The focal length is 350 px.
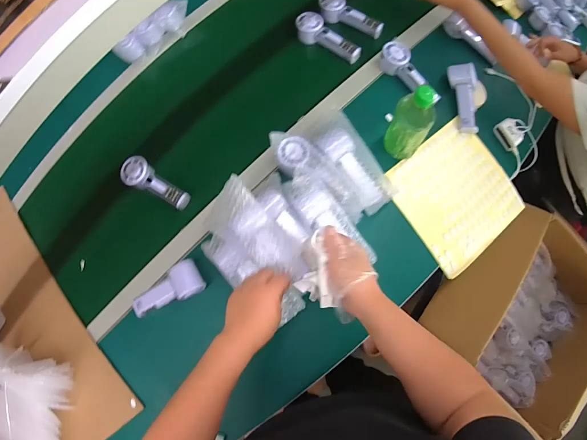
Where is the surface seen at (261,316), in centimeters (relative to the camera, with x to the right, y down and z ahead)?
(-3.1, 9.4, 33.6)

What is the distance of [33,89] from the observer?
0.732 ft

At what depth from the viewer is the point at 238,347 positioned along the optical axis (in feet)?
1.121

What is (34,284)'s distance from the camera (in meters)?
0.662

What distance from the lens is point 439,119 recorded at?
678 millimetres

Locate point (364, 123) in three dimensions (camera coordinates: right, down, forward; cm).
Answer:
(15.4, -20.3, 71.5)

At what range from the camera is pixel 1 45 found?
0.202 meters

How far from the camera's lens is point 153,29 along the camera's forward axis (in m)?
0.726

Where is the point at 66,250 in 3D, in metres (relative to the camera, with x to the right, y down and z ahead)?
(-0.509, 0.059, 0.676)

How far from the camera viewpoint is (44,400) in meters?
0.519

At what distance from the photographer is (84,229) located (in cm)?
68.0

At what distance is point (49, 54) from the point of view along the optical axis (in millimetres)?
212
